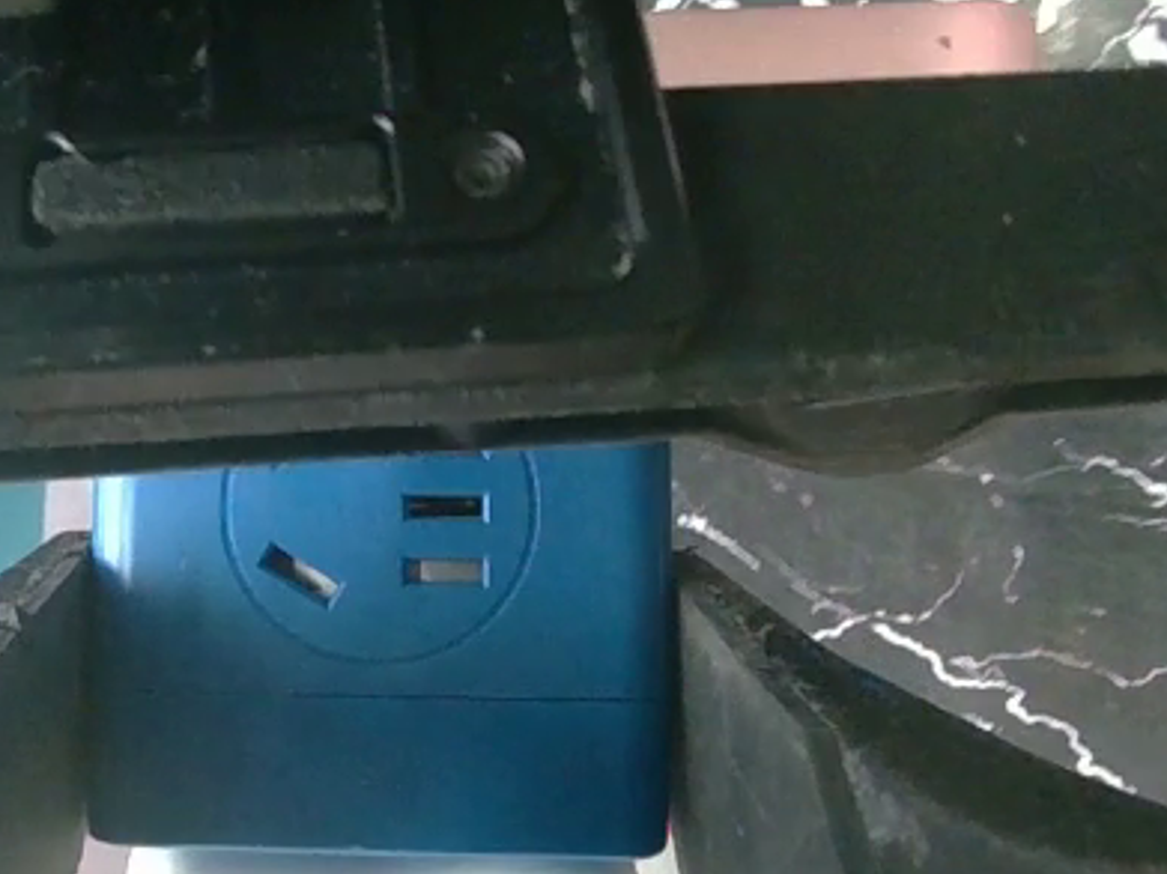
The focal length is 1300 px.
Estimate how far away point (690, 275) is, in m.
0.073
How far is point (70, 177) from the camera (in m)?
0.073
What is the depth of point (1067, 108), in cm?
8.5
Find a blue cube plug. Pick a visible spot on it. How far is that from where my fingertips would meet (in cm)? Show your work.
Where the fingertips would meet: at (376, 568), depth ≈ 14.9 cm
Blue cube plug: at (380, 678), depth ≈ 12.5 cm
Ahead = object depth − fingertip depth = 12.5 − 14.9 = -2.4 cm
Right of the fingertips ≈ 0.1 cm
Down from the fingertips ≈ 0.8 cm
Total distance = √(ahead² + right² + down²) = √((-2.4)² + 0.1² + 0.8²) = 2.5 cm
